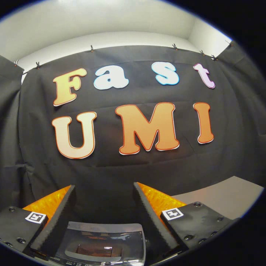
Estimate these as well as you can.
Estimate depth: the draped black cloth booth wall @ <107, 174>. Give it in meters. Roughly 0.652 m.
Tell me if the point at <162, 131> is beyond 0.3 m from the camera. Yes.
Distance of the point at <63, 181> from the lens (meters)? Roughly 0.651 m.
